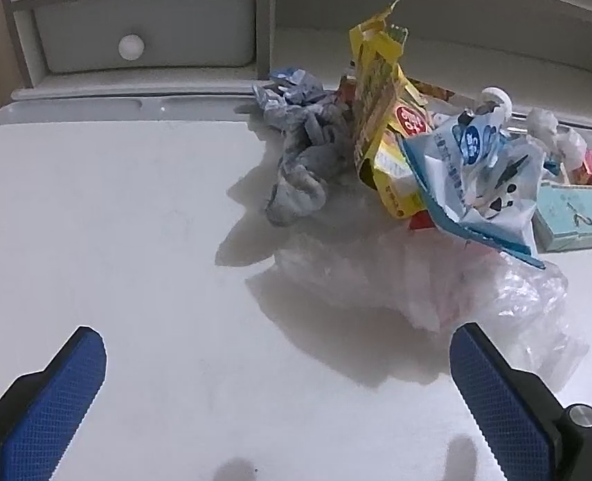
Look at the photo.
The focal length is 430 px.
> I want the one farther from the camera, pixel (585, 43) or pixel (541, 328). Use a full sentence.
Looking at pixel (585, 43) and pixel (541, 328), the one further back is pixel (585, 43).
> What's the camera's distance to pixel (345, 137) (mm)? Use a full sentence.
The estimated depth of pixel (345, 137) from the camera is 241 millimetres.
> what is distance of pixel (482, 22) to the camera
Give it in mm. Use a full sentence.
Along the camera's viewing axis, pixel (482, 22) is 450 millimetres out.
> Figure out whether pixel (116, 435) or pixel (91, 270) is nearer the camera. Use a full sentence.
Of pixel (91, 270) and pixel (116, 435), nearest the camera position is pixel (116, 435).
